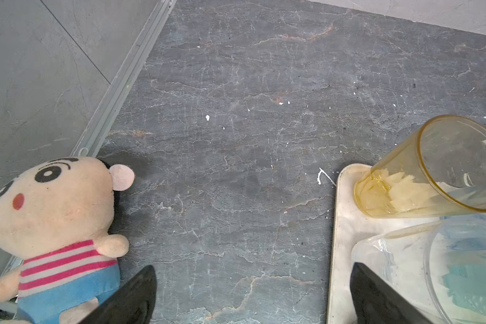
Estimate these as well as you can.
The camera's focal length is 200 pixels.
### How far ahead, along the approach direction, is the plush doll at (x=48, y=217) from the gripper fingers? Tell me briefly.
Something like 92 millimetres.

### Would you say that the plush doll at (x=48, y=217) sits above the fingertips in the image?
Yes.

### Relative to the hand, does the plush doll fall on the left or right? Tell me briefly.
Easy: left.

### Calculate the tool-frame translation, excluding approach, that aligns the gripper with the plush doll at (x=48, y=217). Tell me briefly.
It's 202 millimetres left and 43 millimetres down.

